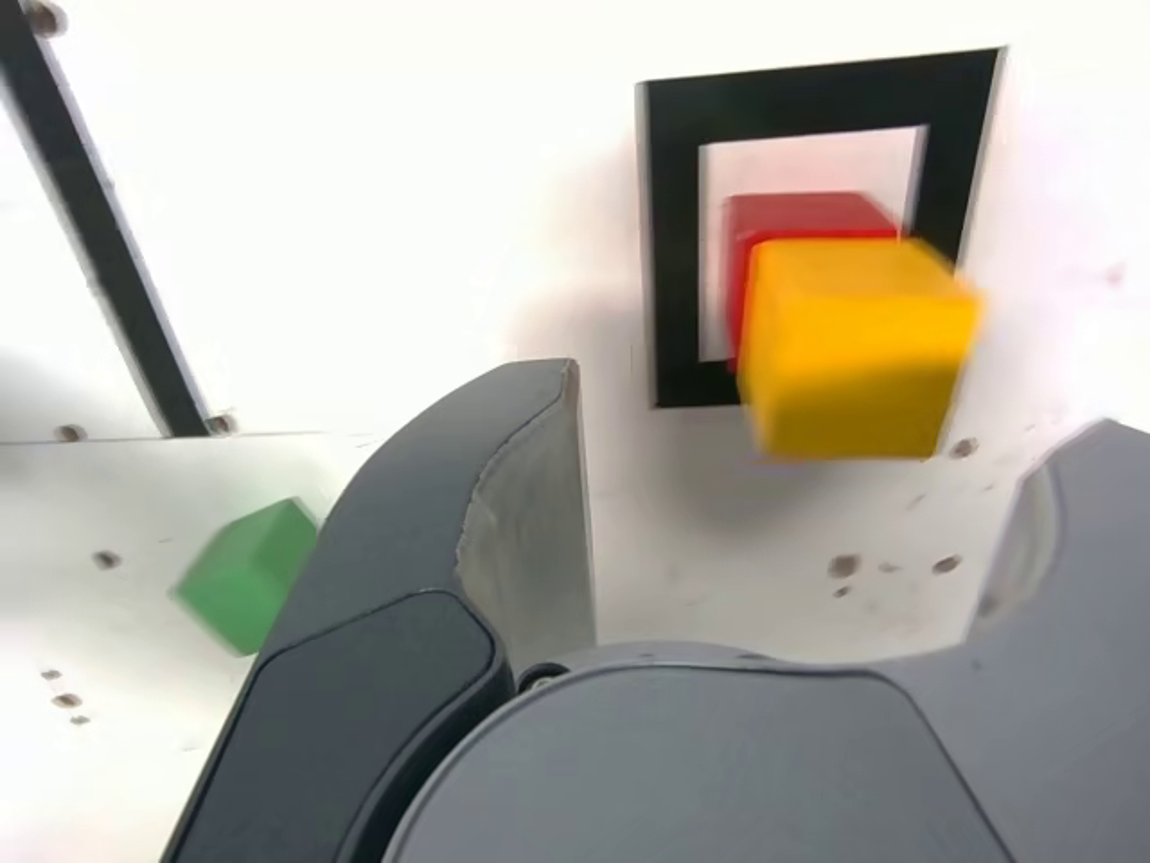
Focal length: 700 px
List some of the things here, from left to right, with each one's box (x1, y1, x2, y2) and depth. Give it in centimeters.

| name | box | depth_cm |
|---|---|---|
| green cube | [174, 500, 316, 654] | 25.6 |
| red cube | [722, 192, 898, 369] | 18.9 |
| yellow cube | [739, 239, 981, 458] | 14.6 |

